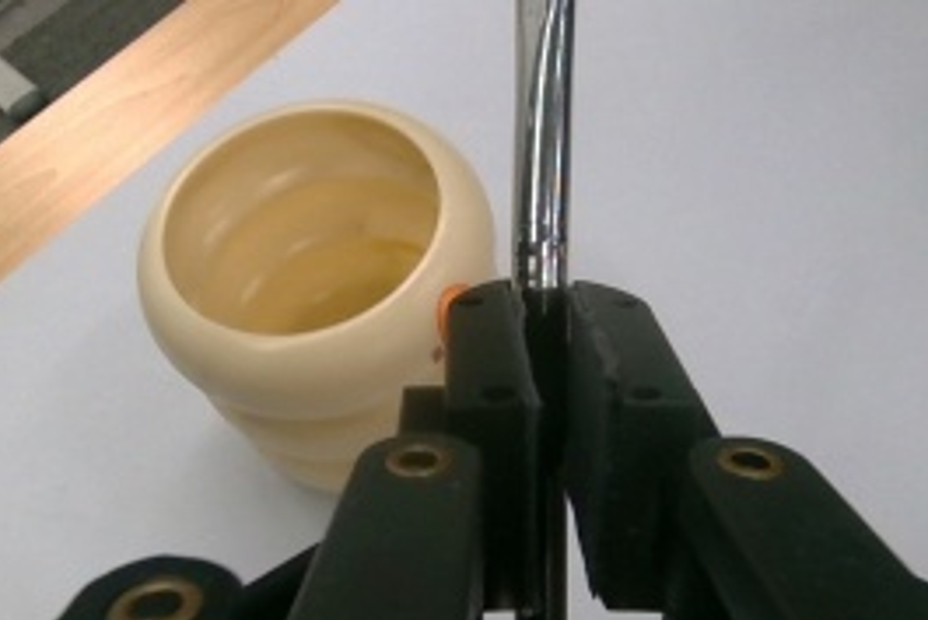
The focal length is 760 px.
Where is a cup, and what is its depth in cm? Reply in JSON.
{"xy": [320, 225], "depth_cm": 26.3}
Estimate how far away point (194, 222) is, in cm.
22.8
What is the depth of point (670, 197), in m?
0.321
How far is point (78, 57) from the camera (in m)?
1.323
